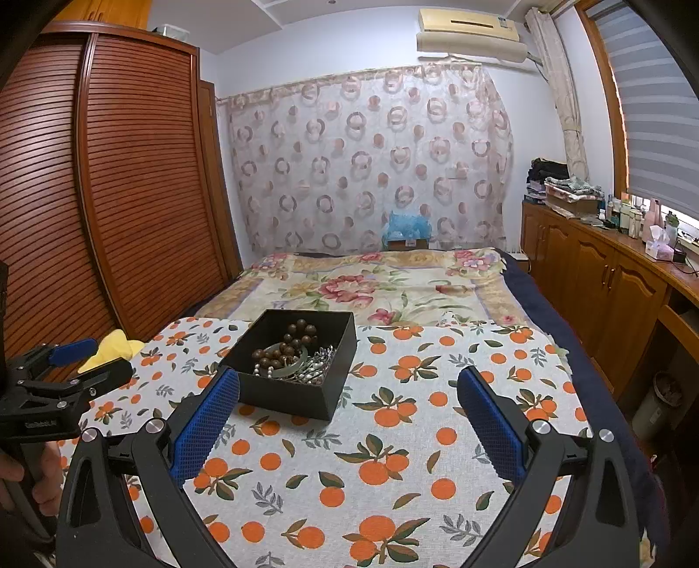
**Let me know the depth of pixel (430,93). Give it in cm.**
Roughly 154.2 centimeters from the viewpoint.

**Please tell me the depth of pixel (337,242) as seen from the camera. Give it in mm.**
That's 2223 millimeters.

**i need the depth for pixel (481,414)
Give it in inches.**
Roughly 3.2 inches from the viewpoint.

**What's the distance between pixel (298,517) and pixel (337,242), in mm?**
My estimate is 2152 millimeters.

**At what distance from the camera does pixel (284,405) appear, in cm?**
Somewhere near 26.1 centimeters.

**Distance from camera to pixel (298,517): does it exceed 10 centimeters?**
yep

